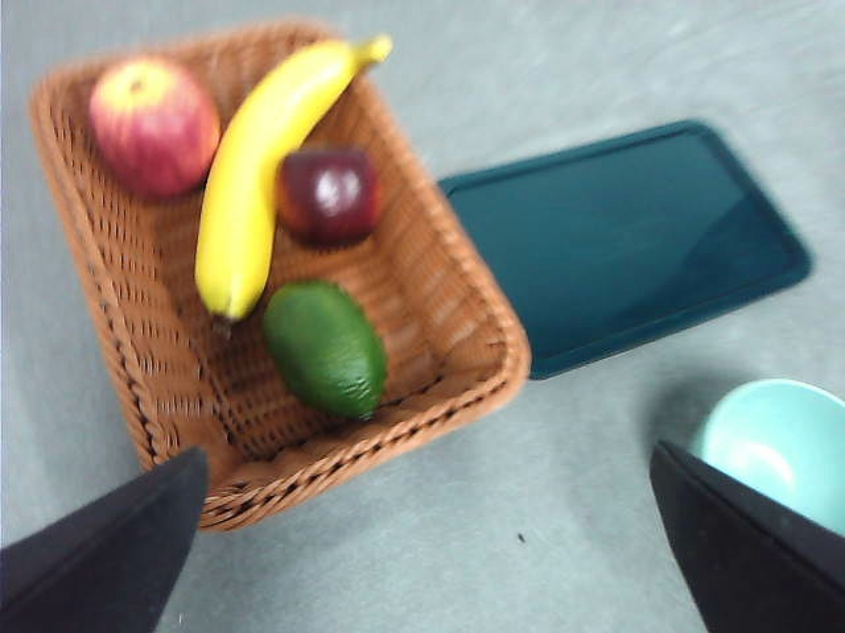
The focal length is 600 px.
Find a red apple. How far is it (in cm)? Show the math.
Location: (153, 124)
Opposite edges: (99, 149), (213, 103)
Size in the image = √((213 - 99)² + (149 - 103)²) = 123 px
Physical size ≈ 6.9 cm
Distance = focal length · physical size / size in the image = 600 · 6.9 / 123 = 33.7 cm
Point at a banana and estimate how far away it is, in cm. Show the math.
Location: (259, 165)
Opposite edges: (200, 294), (334, 40)
Size in the image = √((334 - 200)² + (294 - 40)²) = 287 px
Physical size ≈ 18.2 cm
Distance = focal length · physical size / size in the image = 600 · 18.2 / 287 = 38.0 cm
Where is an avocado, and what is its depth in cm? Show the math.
Location: (325, 347)
Opposite edges: (284, 287), (370, 415)
Size in the image = √((370 - 284)² + (415 - 287)²) = 154 px
Physical size ≈ 8.4 cm
Distance = focal length · physical size / size in the image = 600 · 8.4 / 154 = 32.7 cm
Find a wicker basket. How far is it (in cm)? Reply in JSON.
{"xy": [462, 309], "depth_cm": 34.5}
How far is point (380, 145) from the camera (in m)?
0.38
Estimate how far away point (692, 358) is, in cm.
41.1
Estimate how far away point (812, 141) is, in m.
0.53
